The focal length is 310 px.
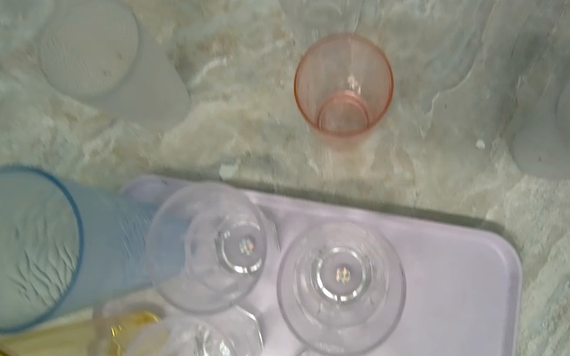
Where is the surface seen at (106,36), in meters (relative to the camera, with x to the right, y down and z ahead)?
(-0.127, -0.094, 0.250)

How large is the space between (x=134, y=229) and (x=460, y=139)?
283 millimetres

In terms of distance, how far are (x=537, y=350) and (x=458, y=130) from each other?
20.0 cm

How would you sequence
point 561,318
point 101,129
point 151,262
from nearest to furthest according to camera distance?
point 151,262 → point 561,318 → point 101,129

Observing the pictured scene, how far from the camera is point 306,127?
31.2cm

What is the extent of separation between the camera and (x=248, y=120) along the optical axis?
12.78 inches

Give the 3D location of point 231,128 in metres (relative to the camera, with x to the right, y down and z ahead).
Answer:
(-0.051, -0.046, 0.326)

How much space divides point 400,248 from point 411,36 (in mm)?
199

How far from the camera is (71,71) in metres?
0.249

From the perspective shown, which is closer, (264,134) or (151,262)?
(151,262)

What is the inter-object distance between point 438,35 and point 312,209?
0.205 metres

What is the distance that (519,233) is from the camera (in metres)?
0.256

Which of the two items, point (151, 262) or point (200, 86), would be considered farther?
point (200, 86)

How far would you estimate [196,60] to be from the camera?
34.8cm

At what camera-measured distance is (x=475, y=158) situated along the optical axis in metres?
0.276

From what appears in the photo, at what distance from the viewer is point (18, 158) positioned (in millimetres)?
364

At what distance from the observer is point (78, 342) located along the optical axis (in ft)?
0.669

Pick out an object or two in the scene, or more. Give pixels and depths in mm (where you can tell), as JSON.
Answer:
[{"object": "tray", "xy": [465, 317], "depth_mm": 248}, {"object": "pink glass", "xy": [342, 84]}, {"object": "frosted glass", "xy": [88, 44]}]
